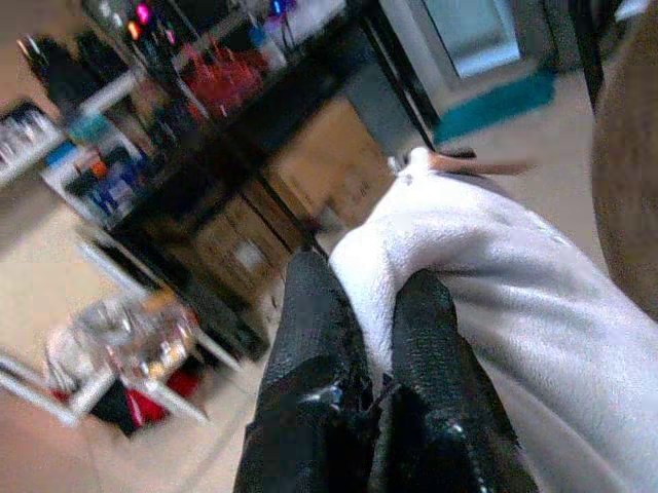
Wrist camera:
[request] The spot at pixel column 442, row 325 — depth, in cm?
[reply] 6.7 centimeters.
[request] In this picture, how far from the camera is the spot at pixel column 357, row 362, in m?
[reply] 0.061 meters.
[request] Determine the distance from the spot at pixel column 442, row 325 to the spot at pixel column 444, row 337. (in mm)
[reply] 3 millimeters.
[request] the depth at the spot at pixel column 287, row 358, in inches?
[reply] 2.5 inches.
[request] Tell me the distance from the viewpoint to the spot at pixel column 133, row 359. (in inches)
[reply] 48.9 inches.
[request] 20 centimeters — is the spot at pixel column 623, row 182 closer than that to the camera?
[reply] No.
